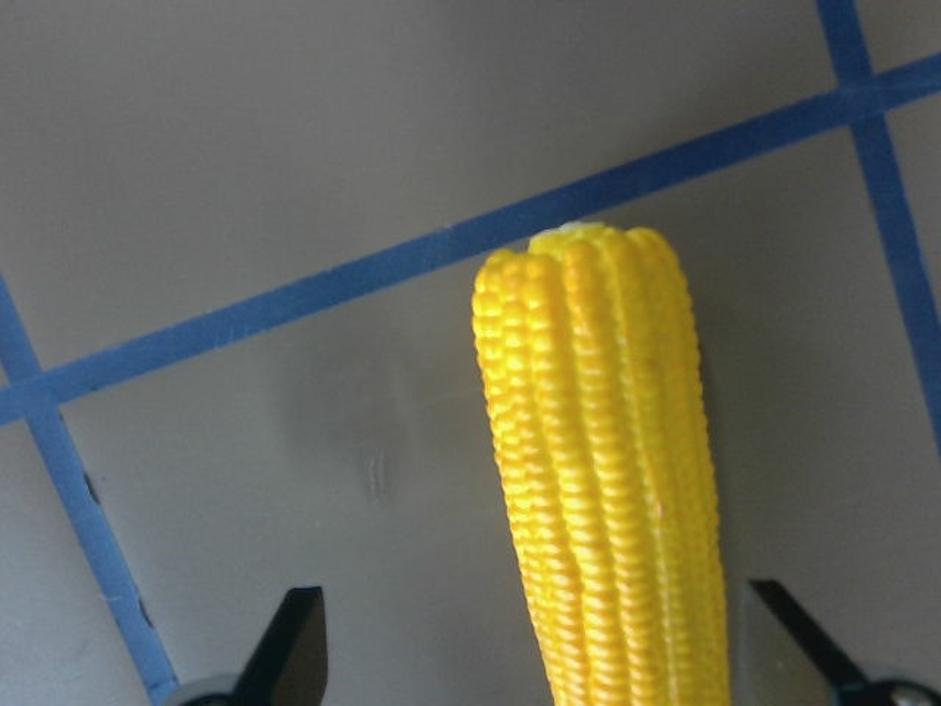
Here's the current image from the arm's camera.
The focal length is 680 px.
So is the corn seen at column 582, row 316 left of the fingers, or right of them?
right
Which one, up or down in the camera frame, makes the tool point straight at the corn?
up
Give the depth of the corn relative to the camera. Use m. No need to be exact. Leave out the unit.
0.15
